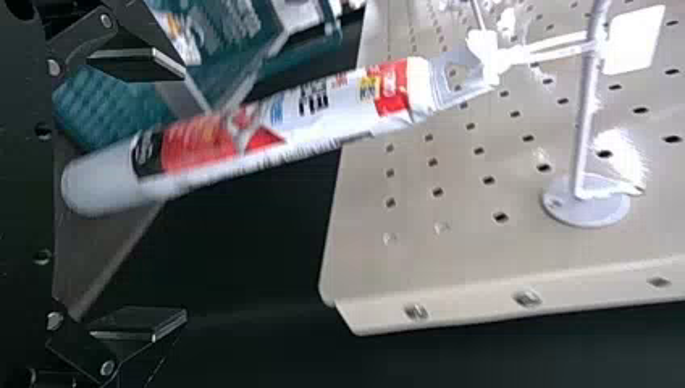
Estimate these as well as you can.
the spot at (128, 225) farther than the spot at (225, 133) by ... 9.7 inches
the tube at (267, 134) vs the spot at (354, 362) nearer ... the tube at (267, 134)
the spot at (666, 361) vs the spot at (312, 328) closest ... the spot at (666, 361)
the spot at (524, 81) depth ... 10.1 inches
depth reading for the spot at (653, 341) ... 5.7 inches
